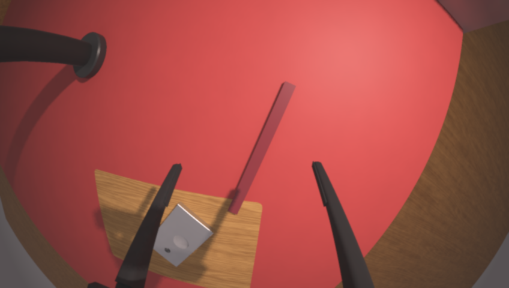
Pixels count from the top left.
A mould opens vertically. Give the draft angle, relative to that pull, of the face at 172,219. 90 degrees
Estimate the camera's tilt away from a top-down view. 10 degrees
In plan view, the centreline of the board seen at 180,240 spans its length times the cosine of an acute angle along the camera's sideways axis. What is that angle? 49 degrees
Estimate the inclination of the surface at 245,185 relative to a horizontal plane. 0 degrees
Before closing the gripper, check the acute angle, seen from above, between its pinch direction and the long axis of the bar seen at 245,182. 65 degrees
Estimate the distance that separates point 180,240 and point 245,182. 0.17 metres
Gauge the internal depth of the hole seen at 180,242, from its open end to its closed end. 0.01 metres
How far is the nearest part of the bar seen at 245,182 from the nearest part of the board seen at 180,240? 0.05 metres
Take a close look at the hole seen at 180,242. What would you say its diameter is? 0.03 metres
